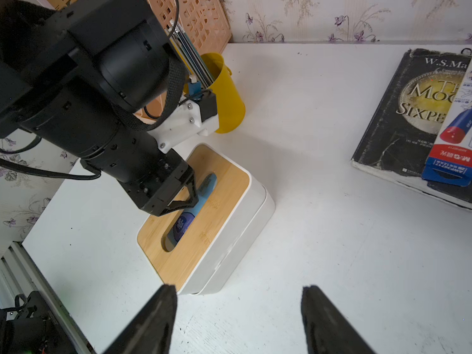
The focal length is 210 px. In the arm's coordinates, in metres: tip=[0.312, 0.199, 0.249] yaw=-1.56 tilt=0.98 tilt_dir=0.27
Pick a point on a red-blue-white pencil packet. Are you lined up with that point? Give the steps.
Red-blue-white pencil packet: pixel (467, 119)
Going straight down, the gripper lands at: (298, 293)
Offset right in the image ~ 0.241 m
Offset up in the image ~ 0.189 m
Image right, in the arm's axes = (cos(yaw), sin(yaw)) = (cos(-1.56), sin(-1.56)) = (0.011, -1.000)
Image up, in the arm's axes = (-sin(yaw), cos(yaw)) = (1.000, 0.011)
Move = offset right * image right + offset up * image up = 0.241 * (0.011, -1.000) + 0.189 * (1.000, 0.011) = (0.192, -0.239) m
Target = tip + move = (0.312, 0.199) + (0.192, -0.239) = (0.504, -0.040) m
Length of the move = sqrt(0.192**2 + (-0.239)**2) = 0.307 m
Lined up (within 0.02 m)? 0.307 >= 0.02, so no
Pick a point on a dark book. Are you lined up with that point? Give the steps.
Dark book: pixel (415, 125)
Going straight down, the gripper lands at: (298, 293)
Offset right in the image ~ 0.195 m
Offset up in the image ~ 0.207 m
Image right, in the arm's axes = (cos(yaw), sin(yaw)) = (cos(-1.56), sin(-1.56)) = (0.011, -1.000)
Image up, in the arm's axes = (-sin(yaw), cos(yaw)) = (1.000, 0.011)
Move = offset right * image right + offset up * image up = 0.195 * (0.011, -1.000) + 0.207 * (1.000, 0.011) = (0.209, -0.193) m
Target = tip + move = (0.312, 0.199) + (0.209, -0.193) = (0.521, 0.006) m
Length of the move = sqrt(0.209**2 + (-0.193)**2) = 0.284 m
Lined up (within 0.02 m)? 0.284 >= 0.02, so no
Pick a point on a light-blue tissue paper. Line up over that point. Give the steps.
Light-blue tissue paper: pixel (182, 224)
Going straight down, the gripper lands at: (298, 293)
Offset right in the image ~ -0.131 m
Offset up in the image ~ 0.076 m
Image right, in the arm's axes = (cos(yaw), sin(yaw)) = (cos(-1.56), sin(-1.56)) = (0.011, -1.000)
Image up, in the arm's axes = (-sin(yaw), cos(yaw)) = (1.000, 0.011)
Move = offset right * image right + offset up * image up = -0.131 * (0.011, -1.000) + 0.076 * (1.000, 0.011) = (0.075, 0.132) m
Target = tip + move = (0.312, 0.199) + (0.075, 0.132) = (0.387, 0.331) m
Length of the move = sqrt(0.075**2 + 0.132**2) = 0.152 m
Already lined up (within 0.02 m)? 0.152 >= 0.02, so no
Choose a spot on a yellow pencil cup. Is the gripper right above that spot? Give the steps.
Yellow pencil cup: pixel (226, 92)
Going straight down, the gripper lands at: (298, 293)
Offset right in the image ~ -0.084 m
Offset up in the image ~ 0.313 m
Image right, in the arm's axes = (cos(yaw), sin(yaw)) = (cos(-1.56), sin(-1.56)) = (0.011, -1.000)
Image up, in the arm's axes = (-sin(yaw), cos(yaw)) = (1.000, 0.011)
Move = offset right * image right + offset up * image up = -0.084 * (0.011, -1.000) + 0.313 * (1.000, 0.011) = (0.312, 0.087) m
Target = tip + move = (0.312, 0.199) + (0.312, 0.087) = (0.624, 0.286) m
Length of the move = sqrt(0.312**2 + 0.087**2) = 0.324 m
Lined up (within 0.02 m)? 0.324 >= 0.02, so no
